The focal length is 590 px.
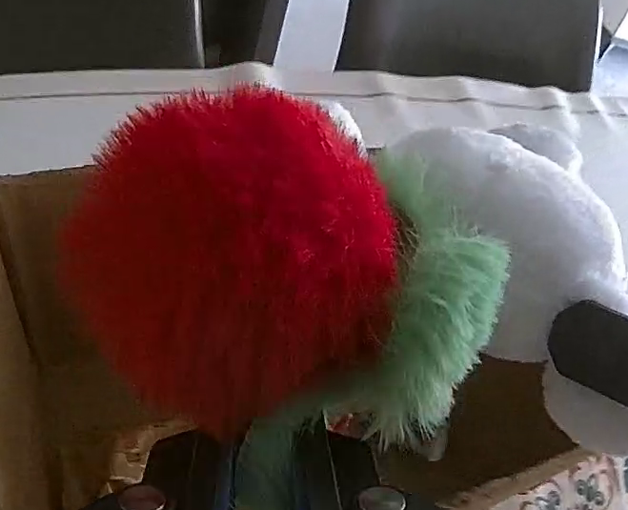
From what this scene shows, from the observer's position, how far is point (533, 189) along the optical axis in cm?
14.7

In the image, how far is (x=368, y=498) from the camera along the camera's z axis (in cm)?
8.2

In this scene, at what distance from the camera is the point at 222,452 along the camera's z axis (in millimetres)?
91

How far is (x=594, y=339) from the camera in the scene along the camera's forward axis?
0.121m

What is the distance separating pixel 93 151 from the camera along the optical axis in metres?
0.413

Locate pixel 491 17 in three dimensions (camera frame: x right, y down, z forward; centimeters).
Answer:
(20.8, -27.0, 61.4)

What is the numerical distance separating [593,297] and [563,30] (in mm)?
644

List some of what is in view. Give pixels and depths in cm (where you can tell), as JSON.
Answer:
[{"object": "open cardboard box", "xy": [20, 357]}, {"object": "white toy", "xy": [525, 223], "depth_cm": 14.5}]

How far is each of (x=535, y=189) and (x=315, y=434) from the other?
9.0 centimetres

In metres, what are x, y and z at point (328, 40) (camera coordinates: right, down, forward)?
(0.045, -0.575, 1.504)

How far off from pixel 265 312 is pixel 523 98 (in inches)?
23.61

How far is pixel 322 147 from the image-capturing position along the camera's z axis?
96 millimetres

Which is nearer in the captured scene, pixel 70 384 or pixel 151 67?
pixel 70 384

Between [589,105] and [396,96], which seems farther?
[589,105]

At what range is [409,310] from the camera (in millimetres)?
90

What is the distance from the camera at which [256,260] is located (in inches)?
3.29

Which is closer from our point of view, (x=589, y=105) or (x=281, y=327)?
(x=281, y=327)
